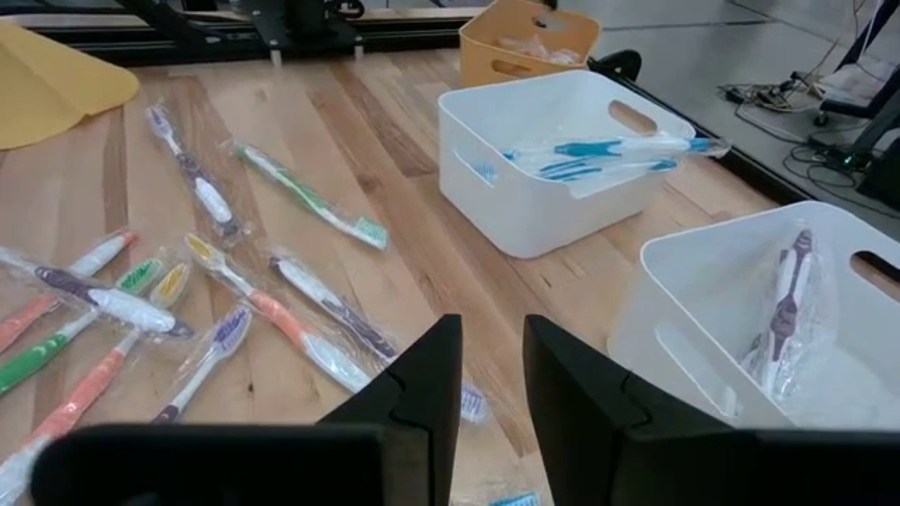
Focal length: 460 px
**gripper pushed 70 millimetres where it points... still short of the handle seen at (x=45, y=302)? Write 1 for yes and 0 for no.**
1

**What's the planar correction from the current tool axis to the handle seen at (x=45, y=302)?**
256 millimetres to the left, 68 millimetres down

